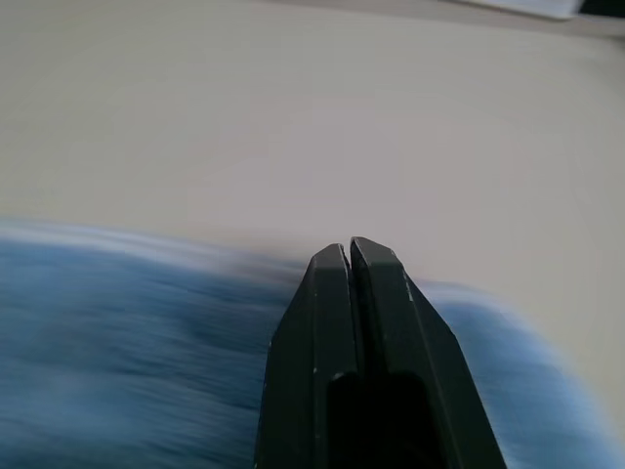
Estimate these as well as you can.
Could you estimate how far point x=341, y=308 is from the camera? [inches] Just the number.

3

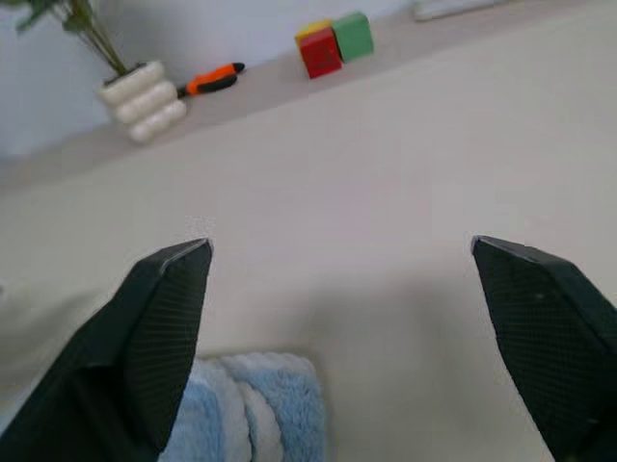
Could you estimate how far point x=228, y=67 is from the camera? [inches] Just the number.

23

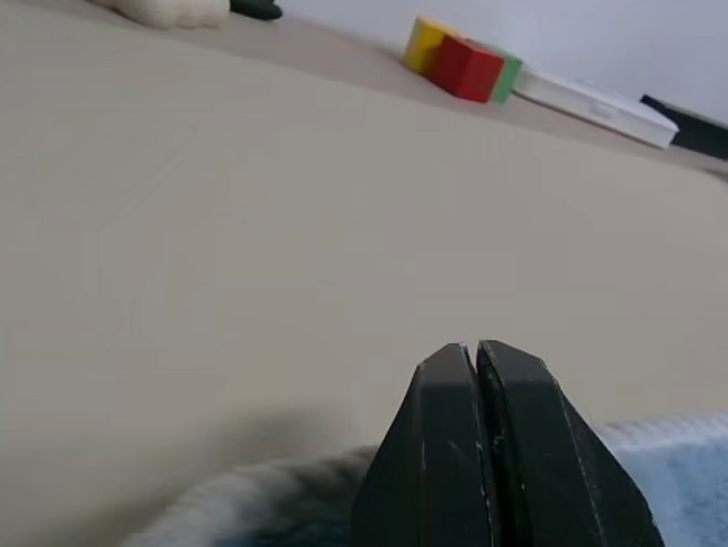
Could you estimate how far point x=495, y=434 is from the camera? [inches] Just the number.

3

